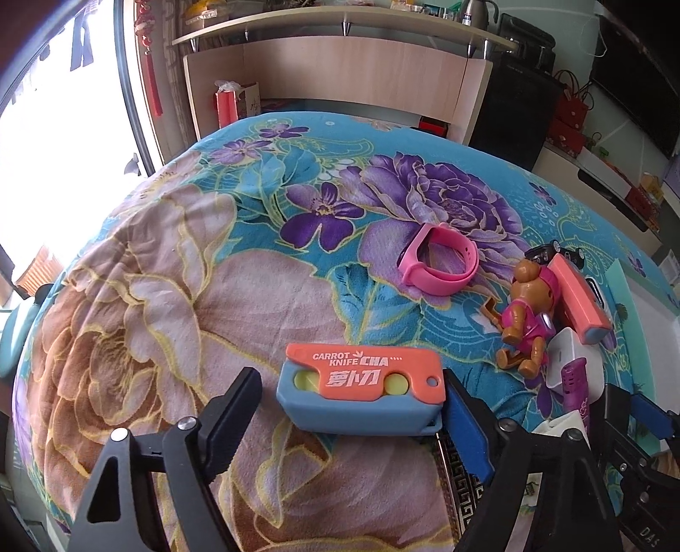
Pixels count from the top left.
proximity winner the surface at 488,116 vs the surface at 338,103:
the surface at 488,116
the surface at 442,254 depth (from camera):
18.1cm
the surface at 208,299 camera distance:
14.0cm
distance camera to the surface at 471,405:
8.2cm
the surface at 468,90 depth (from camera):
71.5cm
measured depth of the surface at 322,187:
20.5cm
